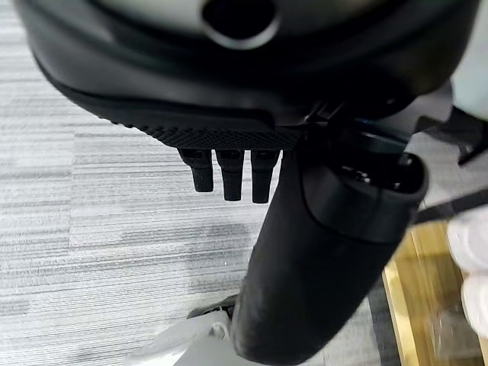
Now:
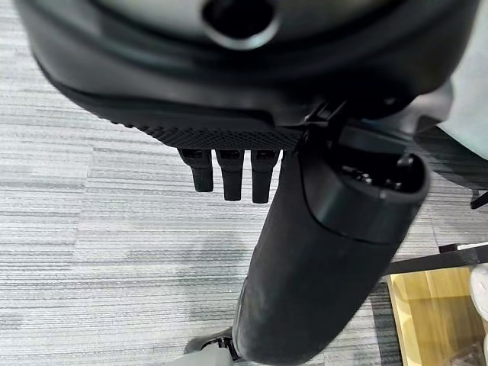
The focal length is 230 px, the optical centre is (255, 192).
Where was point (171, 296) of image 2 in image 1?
[169, 273]
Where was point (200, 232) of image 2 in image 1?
[191, 211]
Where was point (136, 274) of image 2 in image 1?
[132, 254]
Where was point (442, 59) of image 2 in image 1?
on the gripper
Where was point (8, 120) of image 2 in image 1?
out of view
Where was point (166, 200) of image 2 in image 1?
[154, 181]
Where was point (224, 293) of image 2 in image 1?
[220, 267]
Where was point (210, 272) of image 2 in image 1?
[205, 248]
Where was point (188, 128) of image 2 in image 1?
on the gripper
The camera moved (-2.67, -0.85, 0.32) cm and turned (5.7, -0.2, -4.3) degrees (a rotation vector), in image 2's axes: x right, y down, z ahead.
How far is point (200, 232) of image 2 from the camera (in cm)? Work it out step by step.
In image 1: (191, 211)
Lens distortion: small
With the camera's turn undone = (191, 211) rotated by (-5.7, 0.2, 4.3) degrees = (189, 229)
Shift in x = 189 - 200 = -11 px
Pixels from centre = 189 - 255 = -66 px
Depth = (focal length · move right - pixels from centre · move ahead) / shift = (230 · (-2.67) - (-66) · 0.32) / (-11) = (-614.1 - (-21.12)) / (-11) = -592.98 / (-11) = 53.9 cm
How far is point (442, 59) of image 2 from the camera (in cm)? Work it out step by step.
In image 1: it moves with the camera, so can't triangulate
Depth by eye ≈ 4.9 cm
